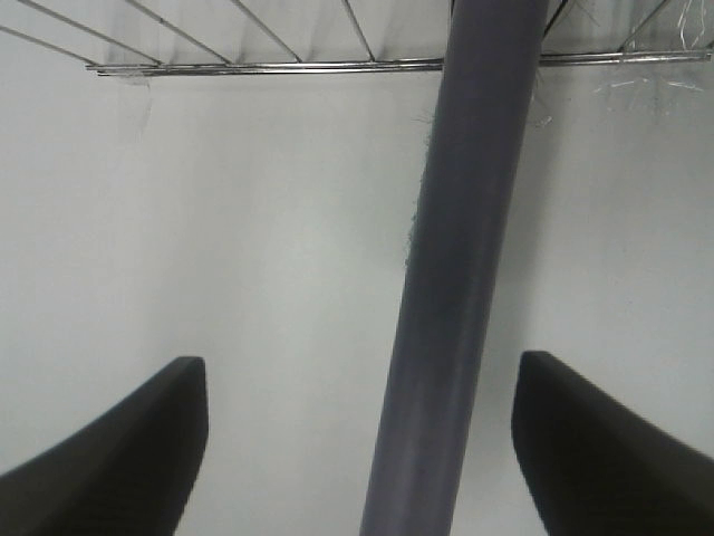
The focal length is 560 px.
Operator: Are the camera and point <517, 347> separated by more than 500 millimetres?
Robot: No
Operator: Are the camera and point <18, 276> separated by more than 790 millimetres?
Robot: No
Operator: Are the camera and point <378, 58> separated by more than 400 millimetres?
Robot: No
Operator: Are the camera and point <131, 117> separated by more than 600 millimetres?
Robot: No
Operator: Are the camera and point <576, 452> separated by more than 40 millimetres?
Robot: Yes
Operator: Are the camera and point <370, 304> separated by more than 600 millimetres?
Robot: No
